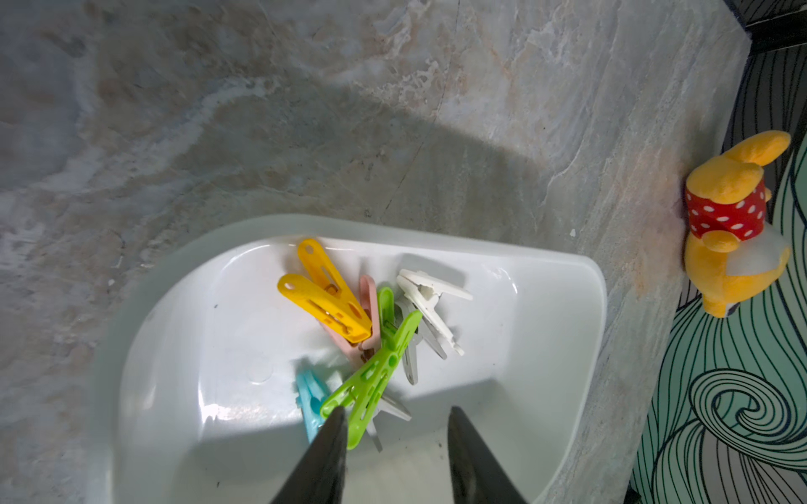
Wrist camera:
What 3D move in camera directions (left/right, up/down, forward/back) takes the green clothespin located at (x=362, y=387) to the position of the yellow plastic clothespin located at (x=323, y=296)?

Left 1.6 cm / up 4.9 cm / back 2.1 cm

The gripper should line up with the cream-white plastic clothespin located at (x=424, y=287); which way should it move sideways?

Right

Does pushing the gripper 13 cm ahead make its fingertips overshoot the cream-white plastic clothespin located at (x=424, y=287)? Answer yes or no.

Yes

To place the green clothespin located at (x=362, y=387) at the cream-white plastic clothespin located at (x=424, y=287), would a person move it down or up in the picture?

Up

